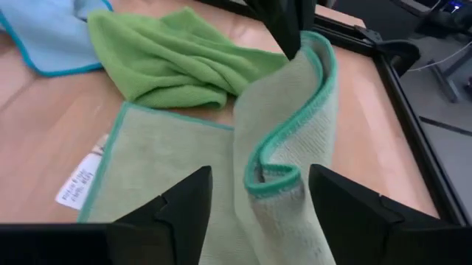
Q1. If the robot picked up the small white label @ <71, 196>, which horizontal direction would it need to carry it to reach the cloth @ <175, 65>?
A1. right

Q2. With a forward move of 91mm, do the fingertips end up beyond where they'd be level with the small white label @ <71, 196>?
A2. yep

Q3. Does a forward translation of 100mm carry the gripper's fingertips past the point level with the cloth @ <175, 65>?
A3. nope

